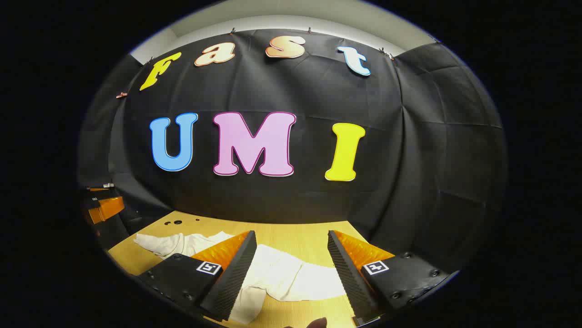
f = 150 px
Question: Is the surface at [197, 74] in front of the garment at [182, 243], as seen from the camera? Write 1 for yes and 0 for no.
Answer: 0

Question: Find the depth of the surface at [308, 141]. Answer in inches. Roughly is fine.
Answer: 26 inches

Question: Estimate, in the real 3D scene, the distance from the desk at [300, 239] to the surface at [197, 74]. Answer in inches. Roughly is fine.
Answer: 42 inches

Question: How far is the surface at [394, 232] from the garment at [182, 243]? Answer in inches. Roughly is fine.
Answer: 45 inches

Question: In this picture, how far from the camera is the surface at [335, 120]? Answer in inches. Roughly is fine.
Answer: 25 inches

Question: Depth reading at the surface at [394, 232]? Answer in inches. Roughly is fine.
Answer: 26 inches

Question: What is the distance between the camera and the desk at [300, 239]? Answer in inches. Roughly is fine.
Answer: 23 inches

